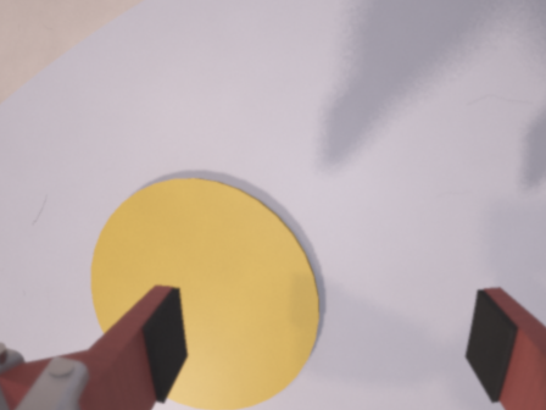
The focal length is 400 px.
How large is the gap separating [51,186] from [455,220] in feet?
0.579

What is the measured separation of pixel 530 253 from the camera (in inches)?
5.26

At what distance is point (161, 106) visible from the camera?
15.7 centimetres

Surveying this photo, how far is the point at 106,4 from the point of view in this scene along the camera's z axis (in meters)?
0.160

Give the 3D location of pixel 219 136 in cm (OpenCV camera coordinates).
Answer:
(-2.1, -2.6, 15.3)

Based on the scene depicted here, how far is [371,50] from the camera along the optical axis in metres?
0.139

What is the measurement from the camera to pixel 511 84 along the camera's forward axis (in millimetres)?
130

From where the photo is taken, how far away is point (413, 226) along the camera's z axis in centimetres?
14.2

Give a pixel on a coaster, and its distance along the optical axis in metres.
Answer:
(221, 284), 0.154 metres

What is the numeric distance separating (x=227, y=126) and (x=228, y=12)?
0.154ft

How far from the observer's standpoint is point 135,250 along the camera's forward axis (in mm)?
160

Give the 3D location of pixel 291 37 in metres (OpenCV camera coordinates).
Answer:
(0.007, -0.064, 0.145)

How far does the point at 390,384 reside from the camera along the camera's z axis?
14.9 centimetres

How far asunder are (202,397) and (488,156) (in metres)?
0.153
